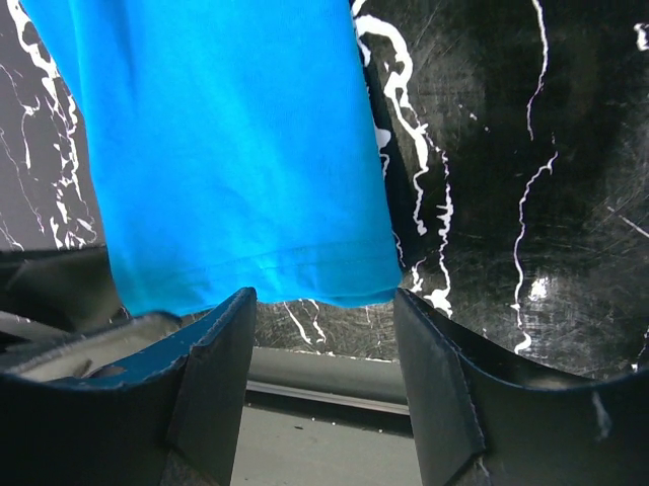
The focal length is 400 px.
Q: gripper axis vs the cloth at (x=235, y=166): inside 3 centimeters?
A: No.
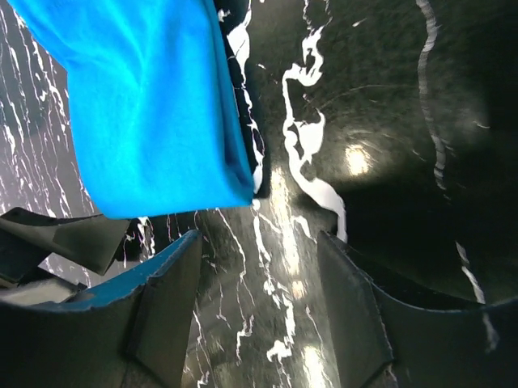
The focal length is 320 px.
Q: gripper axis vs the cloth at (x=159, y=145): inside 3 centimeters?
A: No.
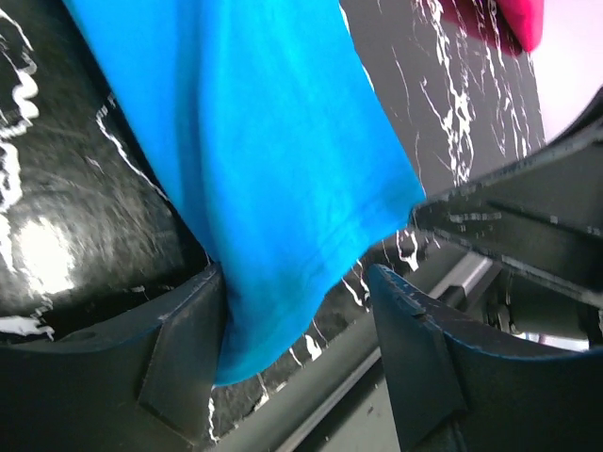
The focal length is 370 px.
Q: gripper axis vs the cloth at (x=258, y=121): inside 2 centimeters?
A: No.
